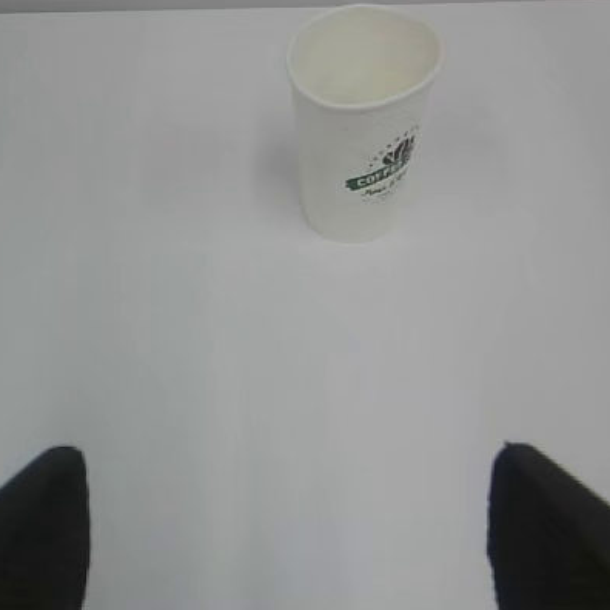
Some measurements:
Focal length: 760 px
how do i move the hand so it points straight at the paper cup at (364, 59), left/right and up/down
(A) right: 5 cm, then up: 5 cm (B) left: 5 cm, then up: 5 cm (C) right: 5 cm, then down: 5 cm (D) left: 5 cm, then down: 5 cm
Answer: A
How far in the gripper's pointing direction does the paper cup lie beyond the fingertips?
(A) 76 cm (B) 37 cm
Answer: B
